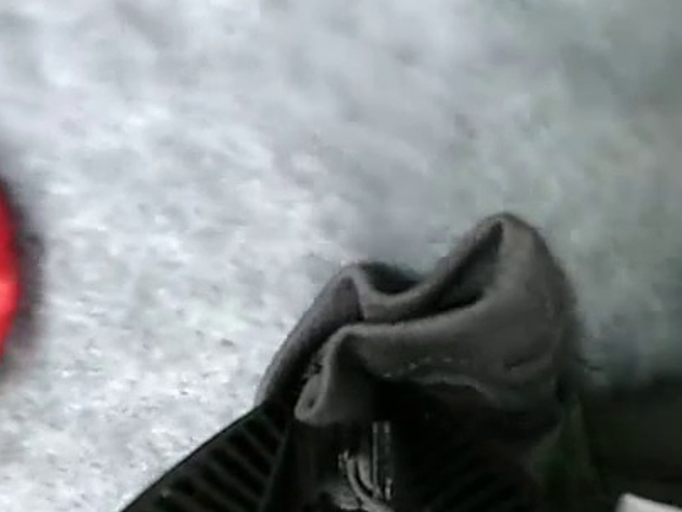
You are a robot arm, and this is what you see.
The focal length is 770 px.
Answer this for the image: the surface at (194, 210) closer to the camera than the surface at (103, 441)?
yes
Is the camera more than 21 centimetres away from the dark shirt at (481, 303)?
no
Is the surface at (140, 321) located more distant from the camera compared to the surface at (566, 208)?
yes
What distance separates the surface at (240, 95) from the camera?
9.8 centimetres
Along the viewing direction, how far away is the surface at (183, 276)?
11.8 centimetres
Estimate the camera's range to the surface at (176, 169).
10.6 centimetres
